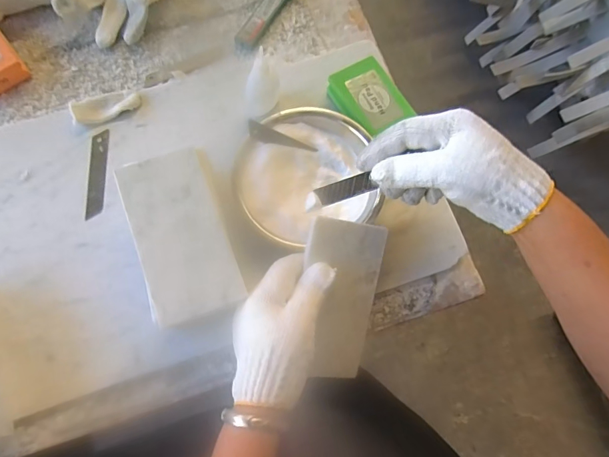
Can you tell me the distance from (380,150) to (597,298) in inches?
8.12

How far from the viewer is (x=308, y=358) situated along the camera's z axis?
0.35 metres

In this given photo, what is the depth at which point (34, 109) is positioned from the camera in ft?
1.57

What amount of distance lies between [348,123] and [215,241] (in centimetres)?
18.6

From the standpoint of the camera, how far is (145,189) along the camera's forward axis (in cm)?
37.6

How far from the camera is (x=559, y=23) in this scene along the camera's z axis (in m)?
1.18

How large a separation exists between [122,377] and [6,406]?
0.10 meters

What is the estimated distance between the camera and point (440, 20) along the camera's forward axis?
1.52m

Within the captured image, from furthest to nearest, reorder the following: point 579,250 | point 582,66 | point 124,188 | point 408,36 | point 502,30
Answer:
point 408,36 → point 502,30 → point 582,66 → point 124,188 → point 579,250

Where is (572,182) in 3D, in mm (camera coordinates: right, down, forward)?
(1044, -180, 1605)

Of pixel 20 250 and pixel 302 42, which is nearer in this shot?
pixel 20 250

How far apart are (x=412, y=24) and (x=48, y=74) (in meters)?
1.39

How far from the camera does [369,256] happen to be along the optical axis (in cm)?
39.8

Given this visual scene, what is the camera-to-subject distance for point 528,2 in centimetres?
130.9

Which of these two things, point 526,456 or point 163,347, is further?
point 526,456

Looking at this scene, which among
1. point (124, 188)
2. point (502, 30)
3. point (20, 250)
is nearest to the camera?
point (124, 188)

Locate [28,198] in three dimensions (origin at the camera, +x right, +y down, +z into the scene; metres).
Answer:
(-0.293, -0.032, 0.438)

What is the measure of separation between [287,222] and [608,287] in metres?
0.27

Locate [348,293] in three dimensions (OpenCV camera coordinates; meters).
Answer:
(0.042, 0.062, 0.394)

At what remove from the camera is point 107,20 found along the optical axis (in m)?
0.50

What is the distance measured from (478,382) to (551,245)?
1.15m

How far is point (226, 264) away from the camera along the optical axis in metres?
0.36

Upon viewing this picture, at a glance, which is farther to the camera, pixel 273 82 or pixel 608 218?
pixel 608 218
